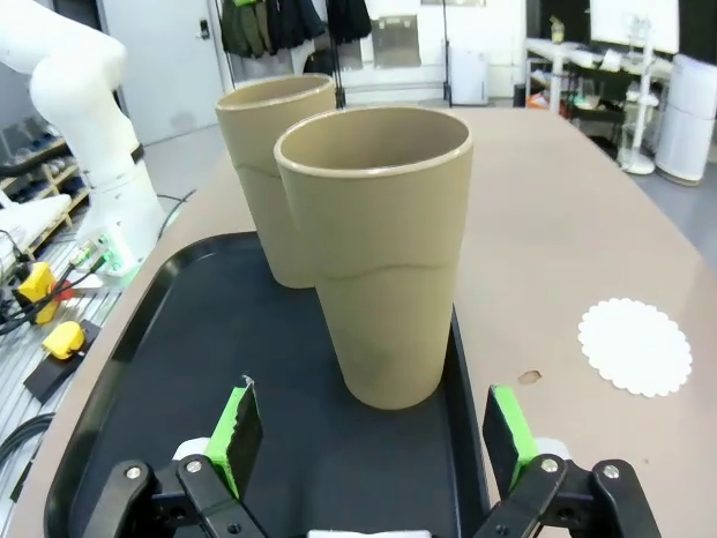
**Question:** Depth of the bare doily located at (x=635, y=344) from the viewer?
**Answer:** 0.26 metres.

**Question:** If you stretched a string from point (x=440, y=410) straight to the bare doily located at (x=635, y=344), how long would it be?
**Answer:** 0.16 metres.

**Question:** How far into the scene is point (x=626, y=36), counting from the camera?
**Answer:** 1.97 metres.

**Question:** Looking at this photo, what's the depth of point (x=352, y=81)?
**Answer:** 3.68 metres.

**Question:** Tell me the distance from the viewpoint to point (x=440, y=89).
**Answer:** 3.71 metres.

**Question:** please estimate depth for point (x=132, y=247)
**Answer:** 0.62 metres.

